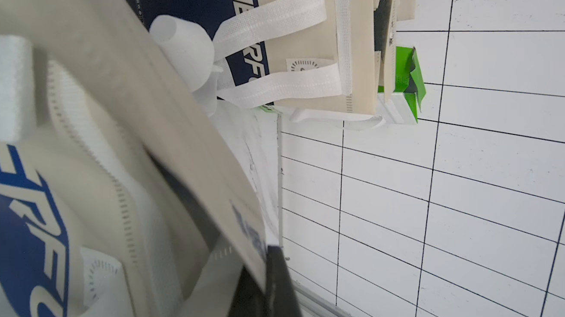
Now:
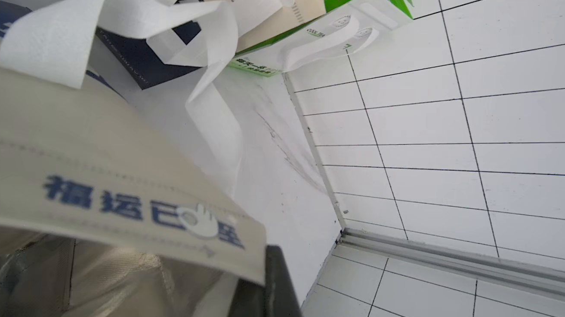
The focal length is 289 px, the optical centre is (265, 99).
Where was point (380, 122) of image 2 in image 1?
[350, 191]
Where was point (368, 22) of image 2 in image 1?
[382, 113]
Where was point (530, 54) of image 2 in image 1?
[497, 190]
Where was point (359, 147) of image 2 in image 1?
[322, 206]
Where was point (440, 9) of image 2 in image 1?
[438, 120]
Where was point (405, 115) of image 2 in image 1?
[375, 194]
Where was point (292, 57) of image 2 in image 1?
[305, 114]
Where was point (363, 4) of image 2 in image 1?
[387, 100]
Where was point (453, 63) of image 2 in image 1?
[432, 169]
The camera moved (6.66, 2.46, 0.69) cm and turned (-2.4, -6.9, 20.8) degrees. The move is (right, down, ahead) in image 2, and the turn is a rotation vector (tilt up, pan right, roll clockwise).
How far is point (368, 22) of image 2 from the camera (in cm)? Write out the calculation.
Same point in image 1: (382, 113)
Lens distortion: small, but non-square pixels can throw off triangulation
Depth ≈ 35.2 cm
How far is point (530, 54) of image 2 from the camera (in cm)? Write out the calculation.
Same point in image 1: (497, 190)
Lens distortion: small, but non-square pixels can throw off triangulation
Depth ≈ 39.0 cm
